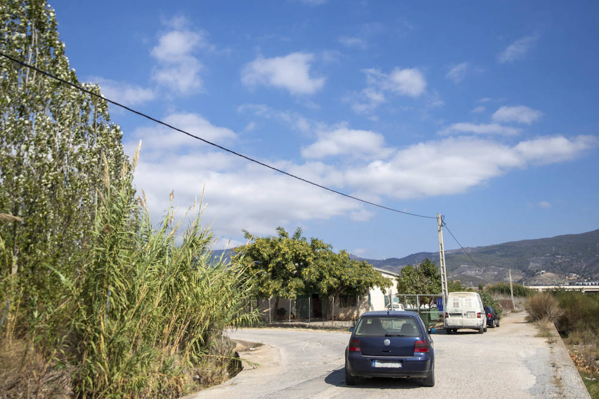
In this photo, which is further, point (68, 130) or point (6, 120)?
point (68, 130)

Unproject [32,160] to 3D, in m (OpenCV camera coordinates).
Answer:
(-4.78, -0.70, 9.64)

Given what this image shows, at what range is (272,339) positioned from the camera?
24.2m

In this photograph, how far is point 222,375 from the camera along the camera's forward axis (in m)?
12.0

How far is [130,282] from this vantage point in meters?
8.85

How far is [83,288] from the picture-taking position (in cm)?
860

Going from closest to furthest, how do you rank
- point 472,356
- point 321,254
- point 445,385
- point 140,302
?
1. point 140,302
2. point 445,385
3. point 472,356
4. point 321,254

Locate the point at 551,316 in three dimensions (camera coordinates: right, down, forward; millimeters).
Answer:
(15048, 6956, 31989)

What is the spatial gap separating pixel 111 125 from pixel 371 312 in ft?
24.8

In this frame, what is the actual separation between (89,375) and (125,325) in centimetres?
88

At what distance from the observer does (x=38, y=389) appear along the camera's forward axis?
7469 millimetres

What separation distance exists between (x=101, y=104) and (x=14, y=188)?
4063 millimetres

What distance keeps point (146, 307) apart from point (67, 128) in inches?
179

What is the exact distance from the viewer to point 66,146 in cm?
1098

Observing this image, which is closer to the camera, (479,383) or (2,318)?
(2,318)

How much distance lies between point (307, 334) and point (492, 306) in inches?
614

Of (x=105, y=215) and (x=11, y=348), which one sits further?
(x=105, y=215)

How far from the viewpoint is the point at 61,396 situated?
25.5 feet

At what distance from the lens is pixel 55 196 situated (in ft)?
33.2

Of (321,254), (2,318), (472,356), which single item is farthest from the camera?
(321,254)

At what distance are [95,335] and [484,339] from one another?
18.5 m

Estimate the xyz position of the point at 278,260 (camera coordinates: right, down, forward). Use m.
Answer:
(-1.37, 3.98, 35.01)

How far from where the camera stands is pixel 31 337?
7.55 metres
